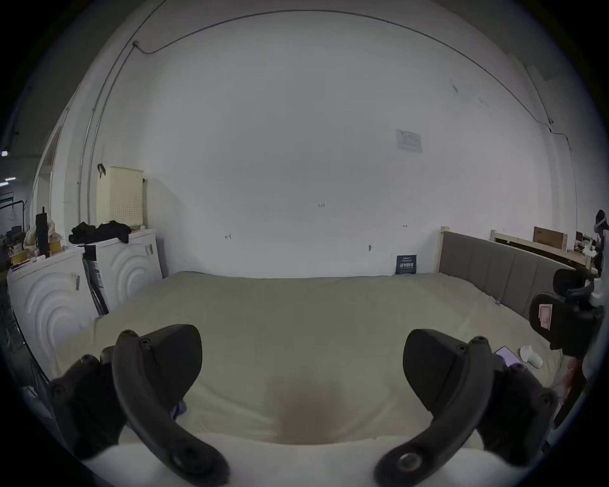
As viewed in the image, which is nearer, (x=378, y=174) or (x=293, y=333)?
(x=293, y=333)

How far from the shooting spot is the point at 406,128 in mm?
1027

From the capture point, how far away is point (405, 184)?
1108 mm

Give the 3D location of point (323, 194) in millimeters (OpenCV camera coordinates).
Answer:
(116, -321, 1128)

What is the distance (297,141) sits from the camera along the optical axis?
41.87 inches

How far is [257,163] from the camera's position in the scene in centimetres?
108.9

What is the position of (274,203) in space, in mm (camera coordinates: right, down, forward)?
(-196, -266, 1138)

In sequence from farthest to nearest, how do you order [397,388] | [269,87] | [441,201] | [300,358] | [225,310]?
1. [441,201]
2. [269,87]
3. [225,310]
4. [300,358]
5. [397,388]

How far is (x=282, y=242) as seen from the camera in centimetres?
118.0

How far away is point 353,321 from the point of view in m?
0.655

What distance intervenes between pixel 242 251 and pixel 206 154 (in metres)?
0.757

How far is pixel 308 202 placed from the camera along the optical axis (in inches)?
44.72

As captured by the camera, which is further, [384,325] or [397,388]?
[384,325]

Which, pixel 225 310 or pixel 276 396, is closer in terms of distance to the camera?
pixel 276 396

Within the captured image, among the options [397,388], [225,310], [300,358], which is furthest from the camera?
[225,310]

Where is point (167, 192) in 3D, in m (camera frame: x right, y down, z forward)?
(-1.087, -0.412, 1.114)

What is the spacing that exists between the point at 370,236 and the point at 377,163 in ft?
1.665

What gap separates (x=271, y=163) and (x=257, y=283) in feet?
2.536

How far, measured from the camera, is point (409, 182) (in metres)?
1.105

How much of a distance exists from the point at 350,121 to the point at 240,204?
37.67 inches

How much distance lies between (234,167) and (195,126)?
0.535 meters

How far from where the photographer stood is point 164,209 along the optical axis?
1.137 metres

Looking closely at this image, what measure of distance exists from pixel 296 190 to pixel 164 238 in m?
1.136
